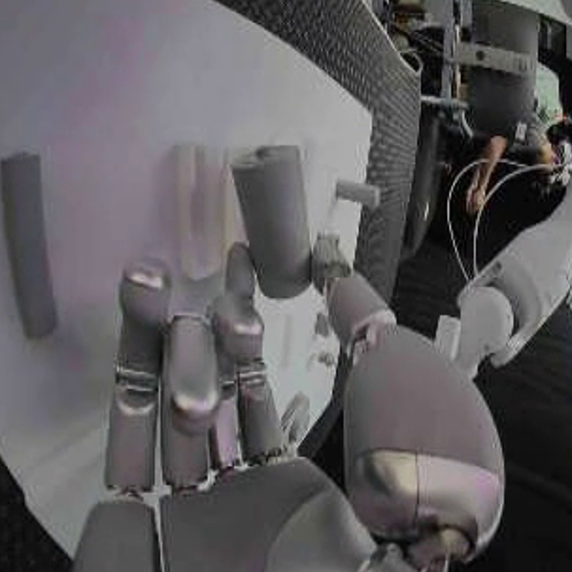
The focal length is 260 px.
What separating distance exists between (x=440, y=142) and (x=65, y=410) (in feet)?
5.389

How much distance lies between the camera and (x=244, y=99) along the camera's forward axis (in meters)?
0.134

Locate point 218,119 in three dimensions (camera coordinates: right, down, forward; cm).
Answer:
(-3.6, -7.2, 12.4)

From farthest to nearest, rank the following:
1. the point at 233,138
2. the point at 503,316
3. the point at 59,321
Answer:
the point at 503,316, the point at 233,138, the point at 59,321

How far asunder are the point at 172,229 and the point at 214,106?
5.6cm

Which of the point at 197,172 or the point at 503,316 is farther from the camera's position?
the point at 503,316

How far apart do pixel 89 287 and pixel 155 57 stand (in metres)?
0.086

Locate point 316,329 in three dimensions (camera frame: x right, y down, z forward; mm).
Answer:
(35, 39, 286)

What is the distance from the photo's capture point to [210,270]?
0.133 meters

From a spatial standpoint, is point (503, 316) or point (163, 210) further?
point (503, 316)

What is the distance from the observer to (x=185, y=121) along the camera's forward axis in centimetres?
11.0

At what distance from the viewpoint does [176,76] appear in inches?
3.91

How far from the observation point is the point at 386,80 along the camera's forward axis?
31.7 cm

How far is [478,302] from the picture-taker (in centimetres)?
29.5

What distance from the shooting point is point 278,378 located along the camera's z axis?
0.818 feet

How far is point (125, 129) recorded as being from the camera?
0.288 feet

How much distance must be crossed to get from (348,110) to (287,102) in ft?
0.348

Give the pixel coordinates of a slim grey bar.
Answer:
(25, 242)

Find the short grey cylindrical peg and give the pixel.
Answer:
(272, 216)
